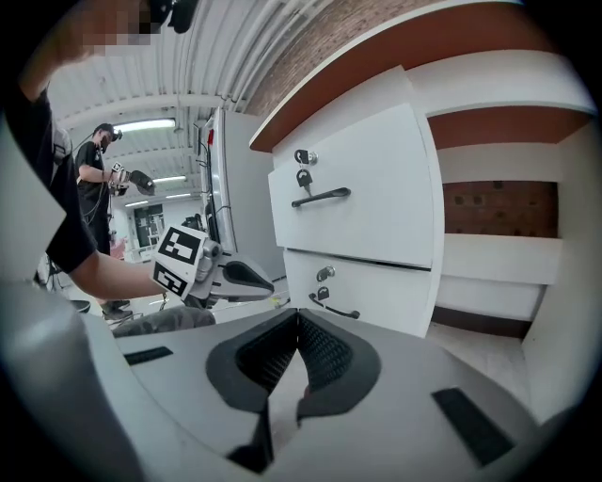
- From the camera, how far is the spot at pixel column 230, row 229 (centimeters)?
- 101.9 centimeters or so.
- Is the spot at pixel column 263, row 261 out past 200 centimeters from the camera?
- No.
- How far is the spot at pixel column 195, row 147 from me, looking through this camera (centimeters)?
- About 283.4 centimeters from the camera.
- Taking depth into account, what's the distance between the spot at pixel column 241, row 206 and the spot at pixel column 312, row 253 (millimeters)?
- About 960 millimeters apart.
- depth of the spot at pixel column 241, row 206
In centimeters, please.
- The depth is 105.2 centimeters.
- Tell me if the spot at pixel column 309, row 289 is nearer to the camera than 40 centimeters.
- Yes.
